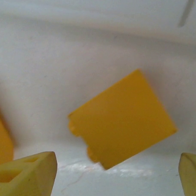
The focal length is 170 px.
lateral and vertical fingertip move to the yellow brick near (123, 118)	Right 0.2 cm / up 3.3 cm.
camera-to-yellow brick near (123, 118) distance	7.2 cm.
